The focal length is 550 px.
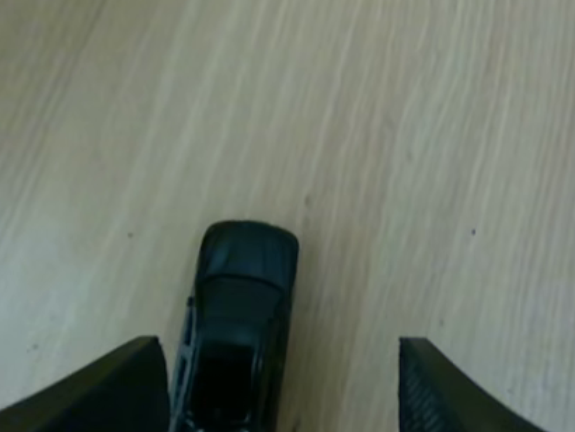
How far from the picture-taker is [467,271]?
162mm

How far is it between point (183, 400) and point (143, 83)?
0.10 metres

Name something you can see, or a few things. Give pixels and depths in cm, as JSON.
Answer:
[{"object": "little black car", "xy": [233, 345], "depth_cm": 13.5}]

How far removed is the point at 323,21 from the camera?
7.21 inches

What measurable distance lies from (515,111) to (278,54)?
81 millimetres

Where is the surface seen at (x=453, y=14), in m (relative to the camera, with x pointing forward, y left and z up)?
(0.184, -0.058, 0.070)

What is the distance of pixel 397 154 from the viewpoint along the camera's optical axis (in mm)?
171

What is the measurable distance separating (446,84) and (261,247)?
84 mm

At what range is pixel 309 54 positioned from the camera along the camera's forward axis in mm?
180

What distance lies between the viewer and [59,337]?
16.0cm

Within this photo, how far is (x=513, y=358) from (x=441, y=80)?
0.301ft

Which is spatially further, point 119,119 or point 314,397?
point 119,119

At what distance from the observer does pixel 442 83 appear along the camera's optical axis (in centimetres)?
17.7

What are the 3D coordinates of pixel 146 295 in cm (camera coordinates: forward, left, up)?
(16.2, 4.0, -2.3)

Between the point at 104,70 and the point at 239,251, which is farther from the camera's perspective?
the point at 104,70

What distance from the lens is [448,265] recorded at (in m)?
0.16

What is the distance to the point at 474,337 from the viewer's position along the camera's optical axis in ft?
0.52
